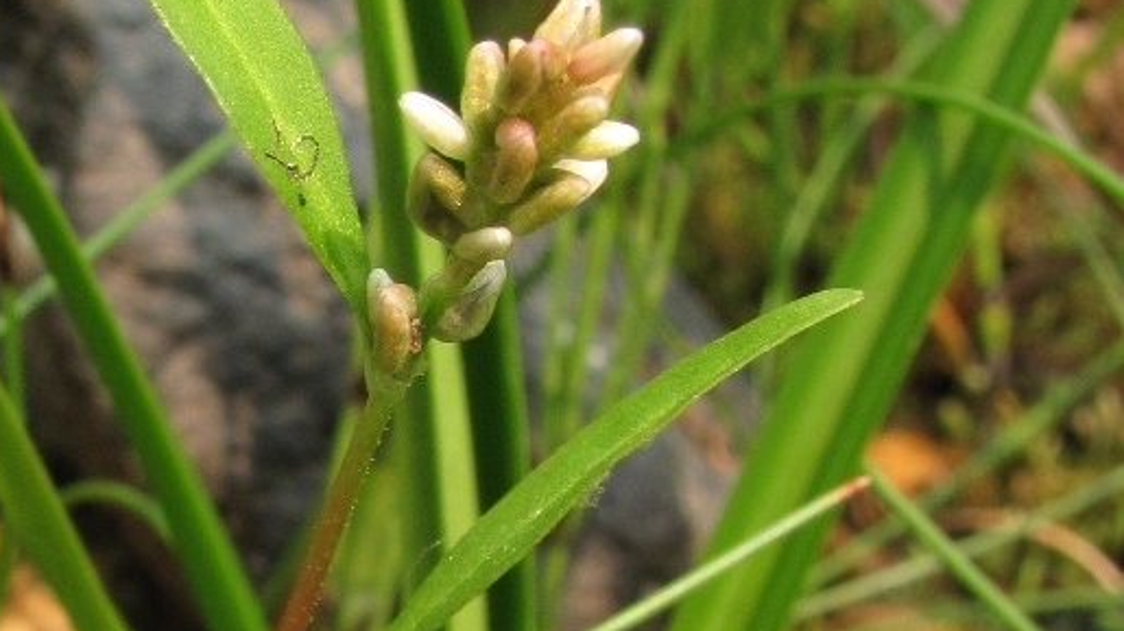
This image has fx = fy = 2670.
From where this photo was taken, how far away is the flower spike in centimeters?
The camera is 11.7cm from the flower spike.

How far off is the spot at (906, 223) from whoever took this picture in centimeters?
Its depth is about 19.3cm.

What's the camera depth reading for the spot at (723, 579) in centimeters?
About 19.6cm from the camera.

What's the depth of the spot at (823, 409) in this frame in centimeters?
Maybe 19.3cm.

How far is the spot at (551, 171) from where the picture was taken in centimeters?
Close to 12.0cm.

Measure the spot at (823, 409) to the flower spike at (505, 167), straight line. (Unit: centimeters)
It's about 8.1cm.

